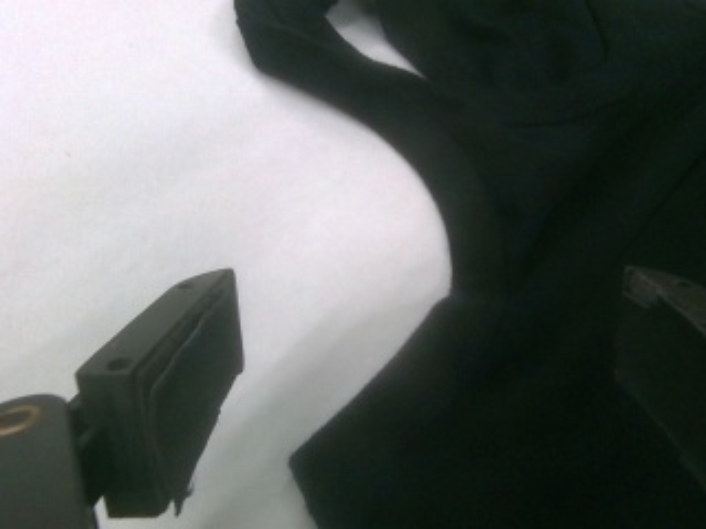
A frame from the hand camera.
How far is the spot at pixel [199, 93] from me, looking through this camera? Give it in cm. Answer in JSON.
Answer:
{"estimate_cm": 17.6}
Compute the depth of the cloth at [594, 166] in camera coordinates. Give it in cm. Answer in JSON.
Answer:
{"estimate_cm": 17.5}
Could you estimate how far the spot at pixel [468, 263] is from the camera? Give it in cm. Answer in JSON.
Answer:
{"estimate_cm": 15.4}
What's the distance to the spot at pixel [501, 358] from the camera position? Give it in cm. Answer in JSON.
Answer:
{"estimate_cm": 13.3}
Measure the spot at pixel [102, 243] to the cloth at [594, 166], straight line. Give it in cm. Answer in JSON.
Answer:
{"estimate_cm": 17.1}
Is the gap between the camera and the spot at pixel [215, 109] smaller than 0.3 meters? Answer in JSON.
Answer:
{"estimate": true}
